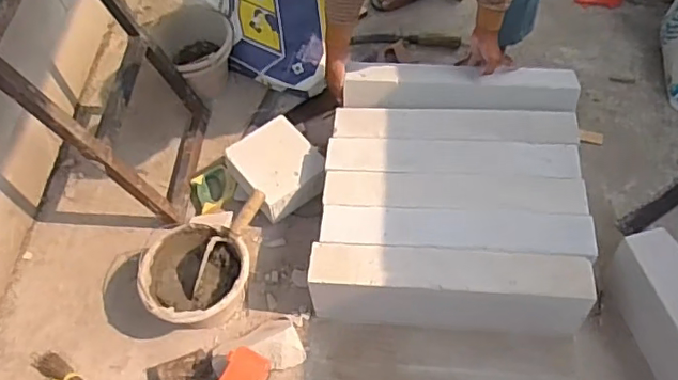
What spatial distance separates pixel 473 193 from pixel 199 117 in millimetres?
867

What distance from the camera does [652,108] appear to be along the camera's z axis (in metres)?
1.827

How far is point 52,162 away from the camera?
1.796m

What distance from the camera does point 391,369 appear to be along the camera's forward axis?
1.416 meters

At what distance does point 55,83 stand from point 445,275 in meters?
1.313

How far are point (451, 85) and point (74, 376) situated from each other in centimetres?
118.8

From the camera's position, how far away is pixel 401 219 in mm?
1429

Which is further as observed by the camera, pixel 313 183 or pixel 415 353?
pixel 313 183

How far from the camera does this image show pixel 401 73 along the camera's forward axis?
64.41 inches

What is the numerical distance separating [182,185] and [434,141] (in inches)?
28.83

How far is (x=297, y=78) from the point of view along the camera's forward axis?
1864 mm

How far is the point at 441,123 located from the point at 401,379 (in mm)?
644

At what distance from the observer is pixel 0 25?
1188 mm

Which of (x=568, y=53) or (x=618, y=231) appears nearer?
(x=618, y=231)

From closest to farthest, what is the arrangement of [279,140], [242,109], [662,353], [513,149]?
[662,353] < [513,149] < [279,140] < [242,109]

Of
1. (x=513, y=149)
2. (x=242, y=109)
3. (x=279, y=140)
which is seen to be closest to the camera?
(x=513, y=149)

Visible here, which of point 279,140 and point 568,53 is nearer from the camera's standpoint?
point 279,140

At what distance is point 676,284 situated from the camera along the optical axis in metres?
1.263

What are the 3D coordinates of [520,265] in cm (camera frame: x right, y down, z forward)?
(39.0, 16.2, 131.1)

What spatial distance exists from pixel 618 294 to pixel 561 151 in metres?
0.361

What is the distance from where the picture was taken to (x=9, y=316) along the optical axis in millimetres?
1575

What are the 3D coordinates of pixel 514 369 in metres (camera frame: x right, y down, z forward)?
(0.400, 0.410, 1.384)

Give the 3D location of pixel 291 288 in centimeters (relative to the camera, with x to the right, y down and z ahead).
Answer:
(-12.2, 25.3, 155.4)
